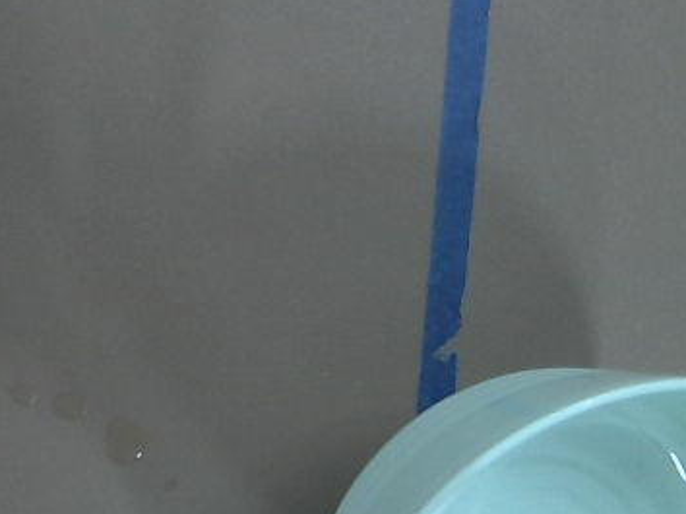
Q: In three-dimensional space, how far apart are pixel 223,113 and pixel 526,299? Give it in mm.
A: That's roughly 90mm.
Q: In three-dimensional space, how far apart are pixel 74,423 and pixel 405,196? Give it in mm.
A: That's roughly 98mm.
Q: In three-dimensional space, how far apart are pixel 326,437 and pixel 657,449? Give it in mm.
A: That's roughly 78mm.
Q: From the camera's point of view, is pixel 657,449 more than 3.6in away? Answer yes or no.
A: yes
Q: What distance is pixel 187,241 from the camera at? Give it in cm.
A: Estimated at 21.3cm.
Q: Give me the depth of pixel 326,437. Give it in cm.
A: The depth is 22.7cm.
